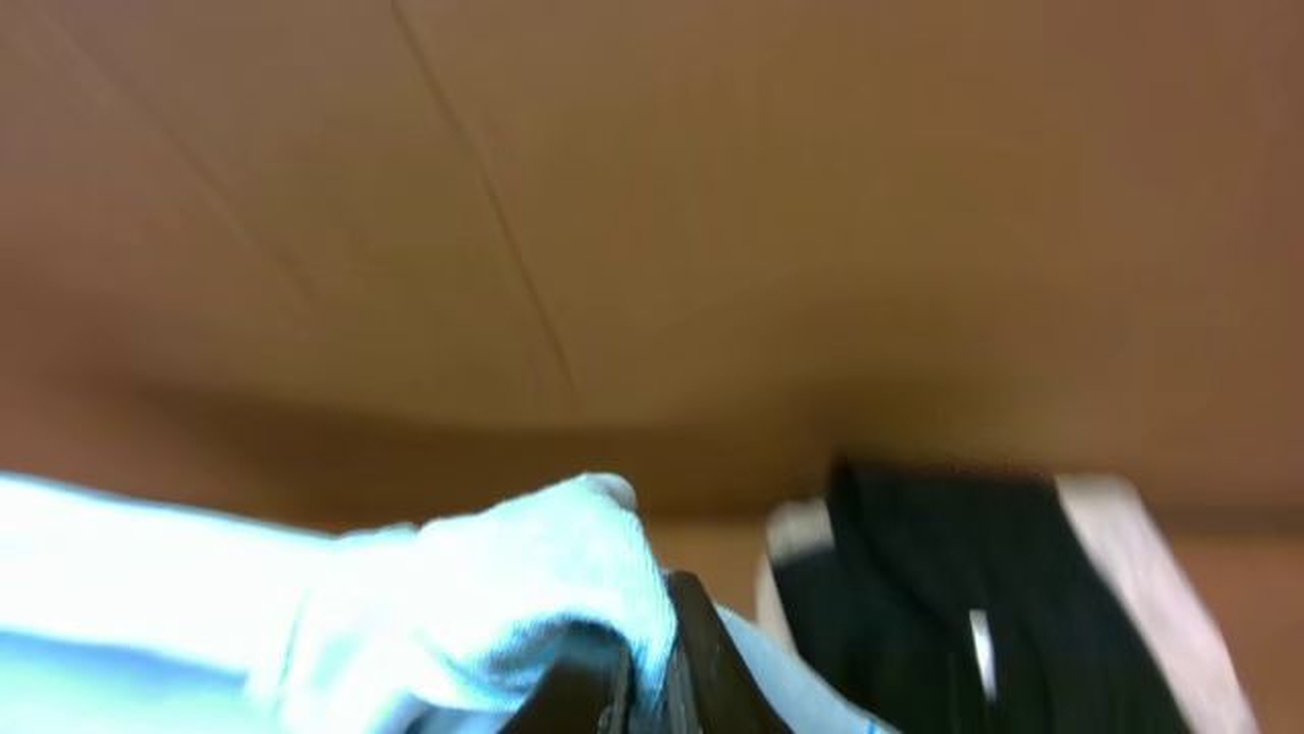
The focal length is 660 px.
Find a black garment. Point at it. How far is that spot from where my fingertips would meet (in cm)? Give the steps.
Where the fingertips would meet: pixel (644, 607), depth ≈ 9.5 cm
Black garment: pixel (952, 543), depth ≈ 40.5 cm
Forward = object depth − fingertip depth = 40.5 − 9.5 = 31.0 cm
Right of the fingertips ≈ 18.9 cm
Down from the fingertips ≈ 7.5 cm
Distance = √(forward² + right² + down²) = √(31.0² + 18.9² + 7.5²) = 37.1 cm
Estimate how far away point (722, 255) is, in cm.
36.6
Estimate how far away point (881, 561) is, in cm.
40.4
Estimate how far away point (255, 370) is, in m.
0.500
